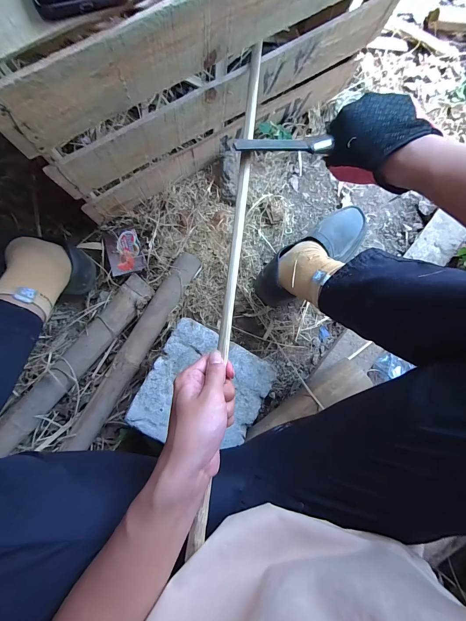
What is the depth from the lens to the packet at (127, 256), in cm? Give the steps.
Edges: (120, 231), (131, 273)
Real size parallel to the image plane ≈ 8.5 cm
Apparent size = √((131 - 120)² + (273 - 231)²) = 43 px
Focal length ≈ 290 px
Distance from the camera = focal length · real size / apparent size = 290 · 8.5 / 43 = 57.3 cm
